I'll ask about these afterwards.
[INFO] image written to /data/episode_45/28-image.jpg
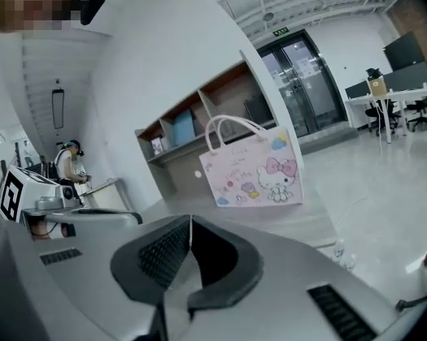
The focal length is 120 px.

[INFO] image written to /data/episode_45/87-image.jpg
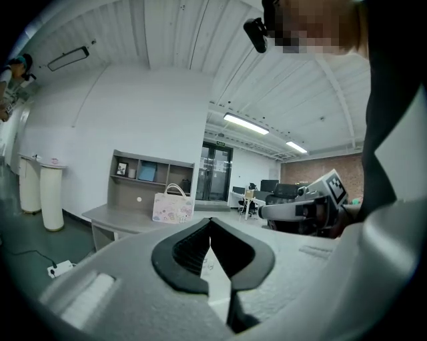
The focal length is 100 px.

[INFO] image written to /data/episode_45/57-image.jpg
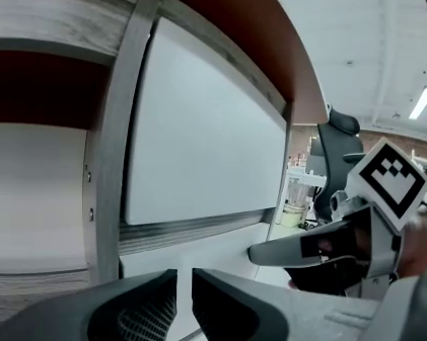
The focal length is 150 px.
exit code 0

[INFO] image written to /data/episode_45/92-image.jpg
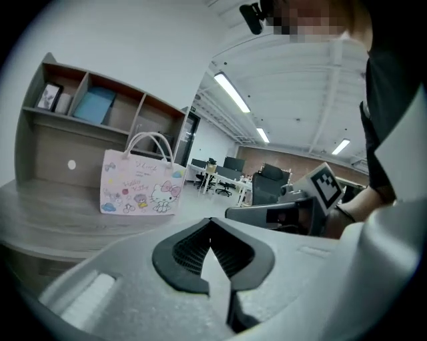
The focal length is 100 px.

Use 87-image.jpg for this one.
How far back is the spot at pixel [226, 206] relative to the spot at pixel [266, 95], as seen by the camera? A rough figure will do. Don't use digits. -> Two thousand three hundred seventy-eight millimetres.
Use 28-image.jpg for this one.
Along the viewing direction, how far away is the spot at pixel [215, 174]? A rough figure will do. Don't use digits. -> Five hundred seventeen millimetres.
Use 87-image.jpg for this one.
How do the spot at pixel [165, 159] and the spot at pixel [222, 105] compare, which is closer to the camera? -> The spot at pixel [165, 159].
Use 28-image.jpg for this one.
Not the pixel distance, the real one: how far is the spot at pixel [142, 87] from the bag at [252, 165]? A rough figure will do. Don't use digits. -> One thousand forty millimetres.
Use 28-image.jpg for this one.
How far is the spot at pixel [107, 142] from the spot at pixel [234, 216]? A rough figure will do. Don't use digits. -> One thousand seven hundred ninety-three millimetres.
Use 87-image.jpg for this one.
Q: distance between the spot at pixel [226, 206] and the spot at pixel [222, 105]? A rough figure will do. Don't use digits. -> Three thousand six hundred forty-six millimetres.
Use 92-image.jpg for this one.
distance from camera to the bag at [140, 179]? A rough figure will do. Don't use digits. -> Three hundred fifty-seven millimetres.
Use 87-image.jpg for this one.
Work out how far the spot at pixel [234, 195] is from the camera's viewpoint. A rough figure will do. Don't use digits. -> Four thousand two hundred twenty-seven millimetres.
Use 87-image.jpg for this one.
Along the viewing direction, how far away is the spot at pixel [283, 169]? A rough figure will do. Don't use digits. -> Five thousand one hundred thirty-six millimetres.
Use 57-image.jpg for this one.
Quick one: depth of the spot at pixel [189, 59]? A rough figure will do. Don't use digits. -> Eighty-five millimetres.
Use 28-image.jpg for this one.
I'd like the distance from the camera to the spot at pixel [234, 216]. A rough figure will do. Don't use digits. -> Four hundred seventy-eight millimetres.
